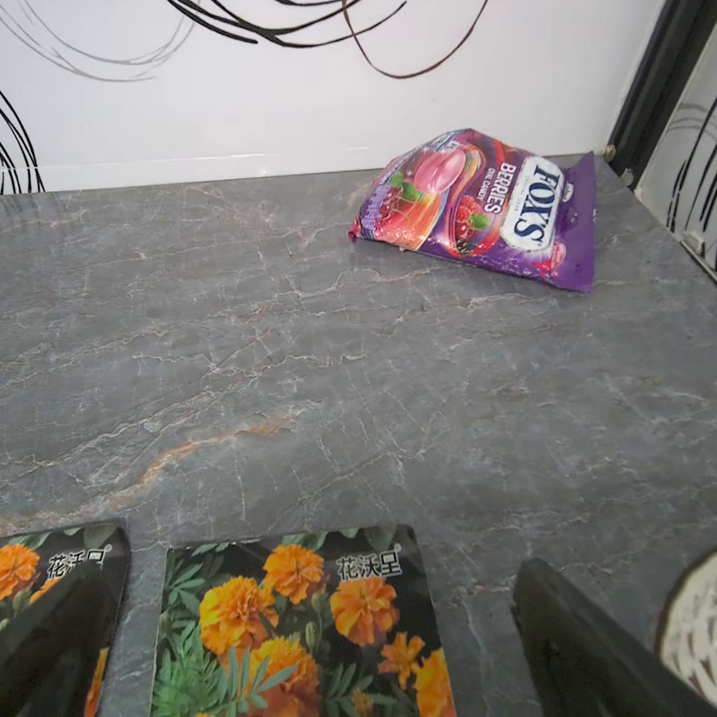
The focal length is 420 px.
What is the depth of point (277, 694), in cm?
15.7
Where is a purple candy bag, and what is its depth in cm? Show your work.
Location: (470, 201)
Edges: (377, 180), (594, 225)
Span in pixels = √((594 − 377)² + (225 − 180)²) = 222 px
Real span ≈ 15.6 cm
Distance from the camera = focal length × real span / span in pixels = 420 × 15.6 / 222 = 29.5 cm
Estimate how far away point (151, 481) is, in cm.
21.8
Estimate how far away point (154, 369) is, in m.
0.27
